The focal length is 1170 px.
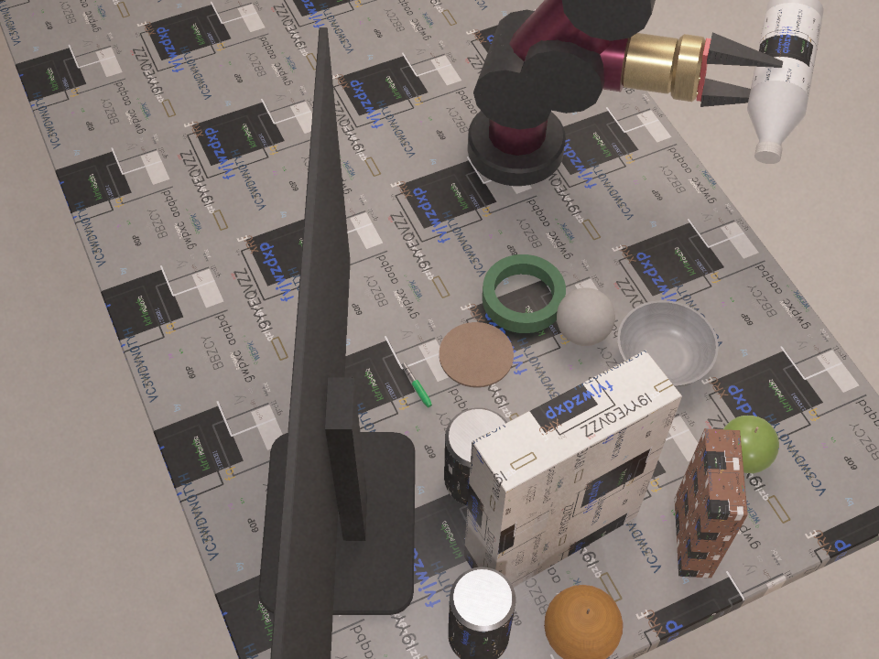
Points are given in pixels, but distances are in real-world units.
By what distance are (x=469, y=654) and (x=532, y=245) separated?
0.563 meters

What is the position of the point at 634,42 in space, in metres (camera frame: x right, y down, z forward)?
(0.234, -0.345, 1.400)

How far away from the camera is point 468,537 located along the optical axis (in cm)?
124.7

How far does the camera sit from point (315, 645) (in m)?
1.010

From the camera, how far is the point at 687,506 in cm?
126.8

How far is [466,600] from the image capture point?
1.154 m

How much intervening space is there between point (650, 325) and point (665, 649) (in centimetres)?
68.9

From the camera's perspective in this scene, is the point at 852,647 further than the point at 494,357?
Yes

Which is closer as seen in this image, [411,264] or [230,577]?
[230,577]

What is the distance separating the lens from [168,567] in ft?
6.444

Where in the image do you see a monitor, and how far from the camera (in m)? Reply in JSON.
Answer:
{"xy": [331, 443], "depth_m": 1.102}

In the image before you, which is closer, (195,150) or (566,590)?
(566,590)

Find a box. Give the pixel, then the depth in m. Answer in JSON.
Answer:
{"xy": [710, 502], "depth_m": 1.154}

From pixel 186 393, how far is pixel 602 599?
558 mm

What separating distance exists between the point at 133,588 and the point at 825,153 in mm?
1637

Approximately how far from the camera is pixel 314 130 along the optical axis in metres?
1.036

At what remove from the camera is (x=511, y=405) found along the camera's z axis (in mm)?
1411

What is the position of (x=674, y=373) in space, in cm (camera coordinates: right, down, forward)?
(28.9, 5.5, 143.2)

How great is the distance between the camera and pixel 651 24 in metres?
2.670
